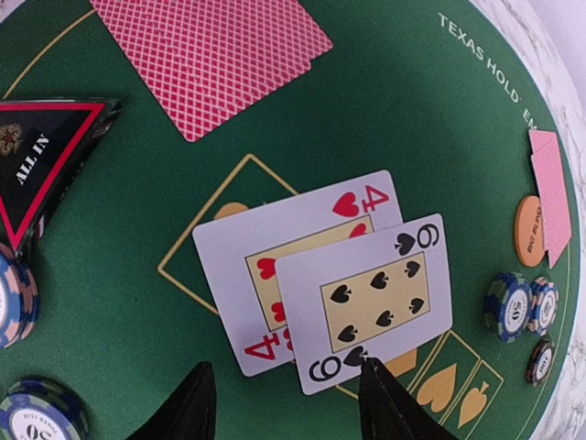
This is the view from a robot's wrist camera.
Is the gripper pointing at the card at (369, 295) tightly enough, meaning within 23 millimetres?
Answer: no
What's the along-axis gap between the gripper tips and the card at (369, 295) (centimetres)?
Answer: 4.2 centimetres
